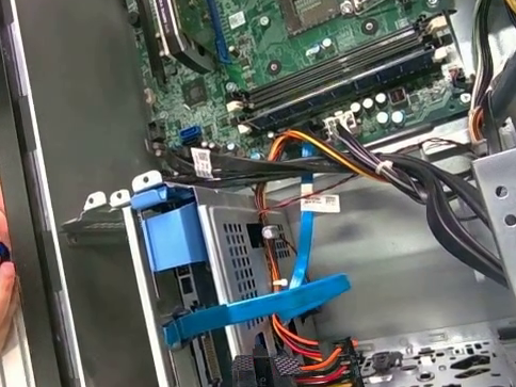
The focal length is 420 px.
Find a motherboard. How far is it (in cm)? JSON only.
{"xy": [261, 43], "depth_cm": 33.8}
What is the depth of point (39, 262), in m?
0.216
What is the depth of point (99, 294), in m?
0.264
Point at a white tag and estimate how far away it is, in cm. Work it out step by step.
Position in the image: (318, 203)
Edges: (301, 203), (339, 203)
Span in the image = 339 − 301 = 38 px
Physical span ≈ 2.5 cm
Depth = focal length × physical span ÷ span in the image = 420 × 2.5 ÷ 38 = 27.6 cm
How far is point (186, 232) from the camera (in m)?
0.201
